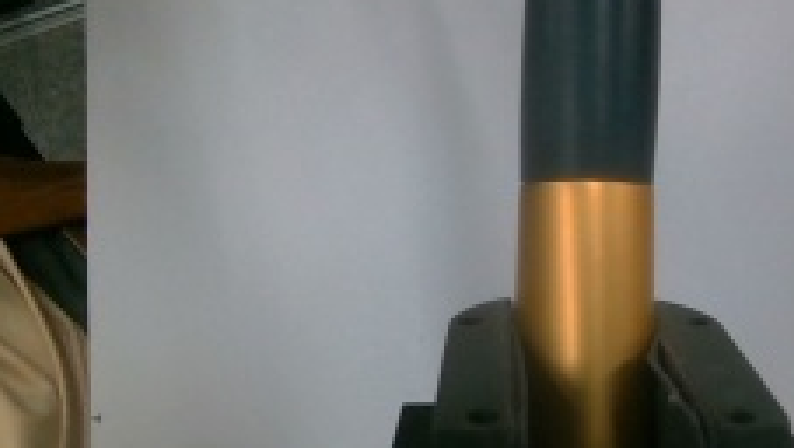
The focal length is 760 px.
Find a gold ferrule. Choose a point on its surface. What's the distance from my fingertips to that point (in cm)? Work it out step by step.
Where the fingertips would meet: pixel (569, 375), depth ≈ 11.2 cm
Gold ferrule: pixel (585, 264), depth ≈ 7.8 cm
Forward = object depth - fingertip depth = 7.8 - 11.2 = -3.4 cm
Right of the fingertips ≈ -0.1 cm
Down from the fingertips ≈ -1.4 cm
Straight-line distance = √(forward² + right² + down²) = √((-3.4)² + (-0.1)² + (-1.4)²) = 3.7 cm
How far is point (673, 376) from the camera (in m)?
0.082
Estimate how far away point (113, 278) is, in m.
0.224
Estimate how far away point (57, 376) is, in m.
0.284
